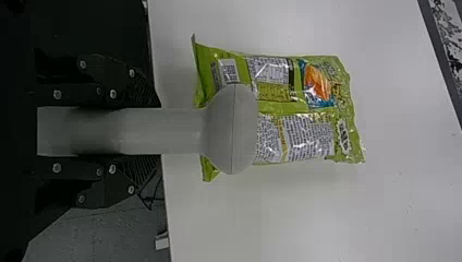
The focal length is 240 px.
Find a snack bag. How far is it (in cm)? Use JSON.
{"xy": [299, 84], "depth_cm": 30.4}
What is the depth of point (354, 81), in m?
0.415
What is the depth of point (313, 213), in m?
0.322
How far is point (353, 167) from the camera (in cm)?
36.6
